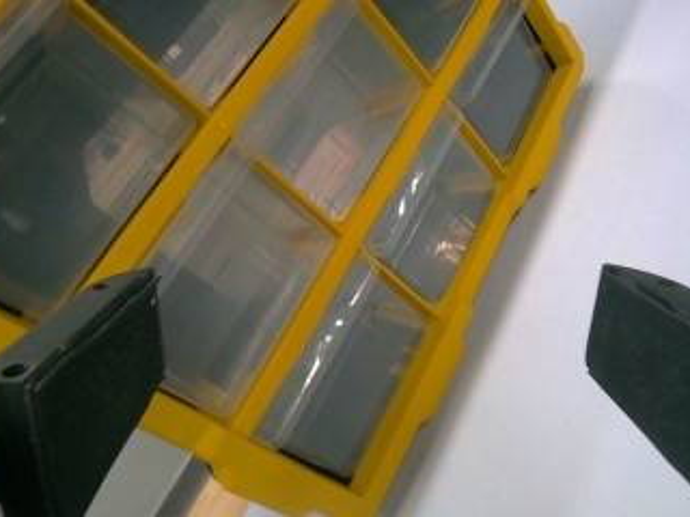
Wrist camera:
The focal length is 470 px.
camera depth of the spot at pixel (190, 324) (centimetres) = 22
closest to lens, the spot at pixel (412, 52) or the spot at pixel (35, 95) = spot at pixel (35, 95)
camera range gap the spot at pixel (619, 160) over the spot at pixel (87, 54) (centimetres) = 14
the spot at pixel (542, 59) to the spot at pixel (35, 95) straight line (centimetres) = 36
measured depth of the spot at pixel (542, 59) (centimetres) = 38
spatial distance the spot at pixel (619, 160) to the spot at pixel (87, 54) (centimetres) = 33
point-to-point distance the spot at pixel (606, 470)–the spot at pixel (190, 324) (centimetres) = 21
